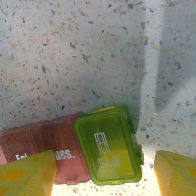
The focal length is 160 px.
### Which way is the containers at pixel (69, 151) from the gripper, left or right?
Left

